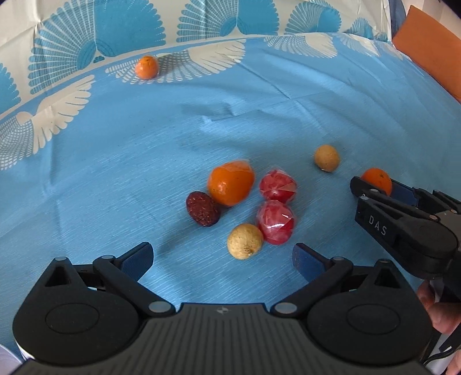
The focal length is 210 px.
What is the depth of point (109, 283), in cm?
7.2
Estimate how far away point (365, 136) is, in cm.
23.5
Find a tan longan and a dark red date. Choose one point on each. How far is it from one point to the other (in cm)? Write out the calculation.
Tan longan: pixel (245, 241), depth ≈ 14.5 cm
Dark red date: pixel (203, 208), depth ≈ 16.5 cm
Offset in the image plane ≈ 3.7 cm
Depth offset = 16.5 - 14.5 = 2.0 cm
Total distance = √(offset in the image plane² + depth offset²) = √(3.7² + 2.0²) = 4.2 cm
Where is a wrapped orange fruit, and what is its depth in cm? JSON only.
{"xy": [231, 183], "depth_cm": 16.5}
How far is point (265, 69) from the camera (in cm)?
30.9
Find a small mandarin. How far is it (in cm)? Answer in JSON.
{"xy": [147, 67], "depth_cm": 27.1}
